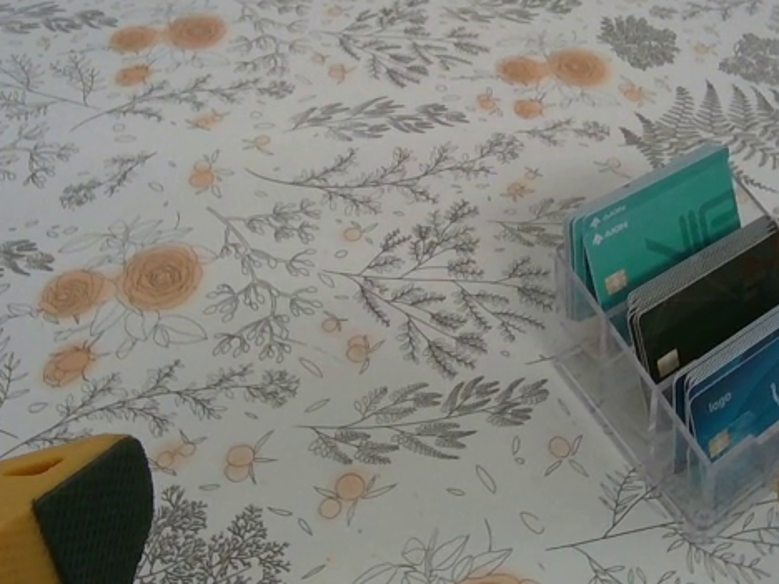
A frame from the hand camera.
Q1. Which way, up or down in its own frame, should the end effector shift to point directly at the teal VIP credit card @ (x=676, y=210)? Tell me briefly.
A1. The gripper should go down.

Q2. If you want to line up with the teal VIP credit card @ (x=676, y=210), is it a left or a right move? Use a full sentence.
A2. Aligning the TCP with the teal VIP credit card @ (x=676, y=210) requires a shift to the right.

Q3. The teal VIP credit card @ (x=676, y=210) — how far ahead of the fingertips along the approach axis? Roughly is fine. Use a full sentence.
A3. The gripper's remaining advance to be level with the teal VIP credit card @ (x=676, y=210) is 0.19 meters.

